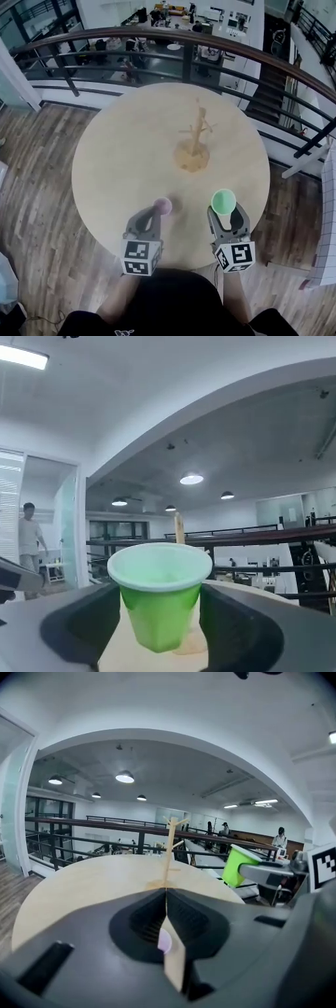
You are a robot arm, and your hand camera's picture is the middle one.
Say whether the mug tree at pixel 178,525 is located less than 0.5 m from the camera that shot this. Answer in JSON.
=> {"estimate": true}
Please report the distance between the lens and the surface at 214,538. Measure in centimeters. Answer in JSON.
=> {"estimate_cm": 93.2}
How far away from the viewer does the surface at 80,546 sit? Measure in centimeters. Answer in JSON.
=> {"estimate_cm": 183.0}
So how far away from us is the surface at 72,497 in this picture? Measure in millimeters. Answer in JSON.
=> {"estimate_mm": 2010}
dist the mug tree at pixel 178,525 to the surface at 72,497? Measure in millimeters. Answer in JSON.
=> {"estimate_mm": 2291}
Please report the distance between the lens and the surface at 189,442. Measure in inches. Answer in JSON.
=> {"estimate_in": 131.1}
